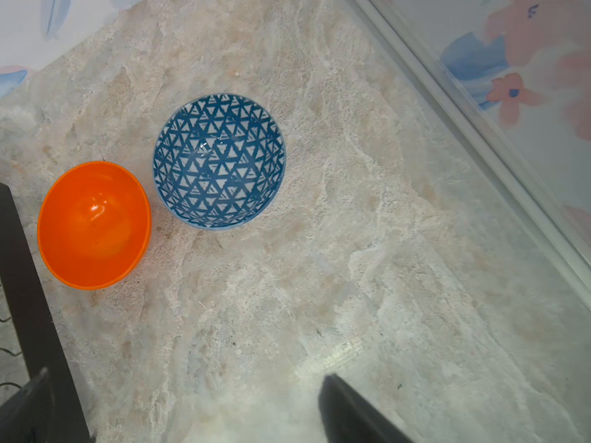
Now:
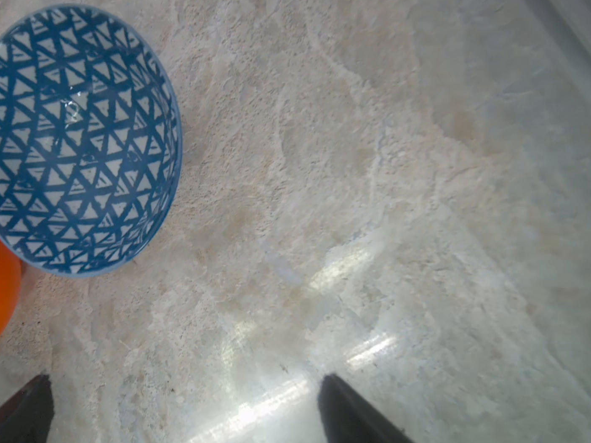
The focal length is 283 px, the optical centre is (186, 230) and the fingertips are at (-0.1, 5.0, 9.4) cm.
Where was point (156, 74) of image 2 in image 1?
[274, 132]
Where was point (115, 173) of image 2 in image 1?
[220, 186]
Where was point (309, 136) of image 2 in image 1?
[342, 185]
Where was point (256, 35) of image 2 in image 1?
[314, 128]
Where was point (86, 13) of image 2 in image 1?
[242, 99]
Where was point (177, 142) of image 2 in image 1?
[271, 172]
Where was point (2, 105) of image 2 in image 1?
[175, 133]
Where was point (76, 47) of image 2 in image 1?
[224, 114]
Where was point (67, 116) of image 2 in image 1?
[199, 149]
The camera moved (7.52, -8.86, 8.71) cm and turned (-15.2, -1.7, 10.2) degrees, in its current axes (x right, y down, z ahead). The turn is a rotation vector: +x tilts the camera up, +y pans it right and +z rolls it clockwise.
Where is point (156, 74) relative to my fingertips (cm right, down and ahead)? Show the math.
Same point in image 1: (274, 132)
Lens distortion: small
With the camera's turn undone = (274, 132) rotated by (15.2, 1.7, -10.2) degrees = (268, 17)
Disparity in x = 268 − 156 = 112 px
Pixels from centre = 268 − 186 = 82 px
Depth = (focal length × move right − pixels from centre × move ahead) / disparity = (283 × 7.52 − 82 × 8.71) / 112 = (2128.16 − 714.22) / 112 = 1413.94 / 112 = 12.6 cm
Right of the camera ≈ -1.3 cm
Down from the camera ≈ -6.5 cm
From the fingertips = (right, down, depth) − fingertips = (-1.3, -6.5, 12.6) − (-0.1, 5.0, 9.4) = (-1.2, -11.5, 3.2) cm
Would closing now pinch that exact spot? no
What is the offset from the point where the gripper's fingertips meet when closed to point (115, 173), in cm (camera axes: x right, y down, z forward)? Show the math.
Same point in image 1: (220, 186)
Lens distortion: small
With the camera's turn undone = (220, 186) rotated by (15.2, 1.7, -10.2) degrees = (216, 97)
Disparity in x = 216 − 115 = 101 px
Pixels from centre = 216 − 186 = 30 px
Depth = (focal length × move right − pixels from centre × move ahead) / disparity = (283 × 7.52 − 30 × 8.71) / 101 = (2128.16 − 261.3) / 101 = 1866.86 / 101 = 18.5 cm
Right of the camera ≈ -4.6 cm
Down from the camera ≈ -3.5 cm
From the fingertips = (right, down, depth) − fingertips = (-4.6, -3.5, 18.5) − (-0.1, 5.0, 9.4) = (-4.5, -8.5, 9.1) cm
Would closing now pinch that exact spot? no
